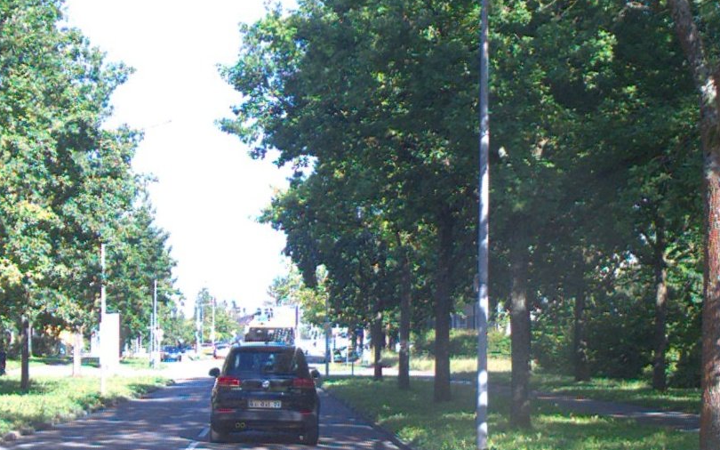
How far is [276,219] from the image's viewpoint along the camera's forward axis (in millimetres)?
52011

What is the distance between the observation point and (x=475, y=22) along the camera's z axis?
79.1ft

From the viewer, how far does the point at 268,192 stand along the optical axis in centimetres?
5185

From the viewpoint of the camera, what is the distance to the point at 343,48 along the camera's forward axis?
78.9 feet

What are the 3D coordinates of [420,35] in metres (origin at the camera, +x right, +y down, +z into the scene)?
(0.94, -2.80, 22.66)

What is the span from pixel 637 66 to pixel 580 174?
250 centimetres

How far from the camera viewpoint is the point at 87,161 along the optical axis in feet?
122

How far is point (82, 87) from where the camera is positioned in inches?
1527

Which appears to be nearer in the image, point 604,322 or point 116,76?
point 116,76

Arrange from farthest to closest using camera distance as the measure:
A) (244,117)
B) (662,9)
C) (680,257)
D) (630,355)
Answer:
(630,355), (680,257), (244,117), (662,9)

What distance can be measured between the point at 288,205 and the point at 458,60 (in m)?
25.5

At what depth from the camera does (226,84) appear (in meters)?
27.1

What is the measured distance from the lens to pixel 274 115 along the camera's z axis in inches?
1086

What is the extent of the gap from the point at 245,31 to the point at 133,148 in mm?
14361

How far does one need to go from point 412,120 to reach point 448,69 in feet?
19.8

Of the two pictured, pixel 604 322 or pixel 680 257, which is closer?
pixel 680 257

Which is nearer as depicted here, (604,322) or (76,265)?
(76,265)

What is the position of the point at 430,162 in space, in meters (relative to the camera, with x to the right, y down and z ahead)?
(1.28, -1.08, 26.21)

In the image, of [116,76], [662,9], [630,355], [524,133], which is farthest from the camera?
[630,355]

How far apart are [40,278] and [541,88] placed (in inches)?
598

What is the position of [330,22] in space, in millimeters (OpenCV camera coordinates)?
(-555, -3554, 26862)

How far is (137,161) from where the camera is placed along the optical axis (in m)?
40.9

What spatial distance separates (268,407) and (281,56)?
7558 millimetres
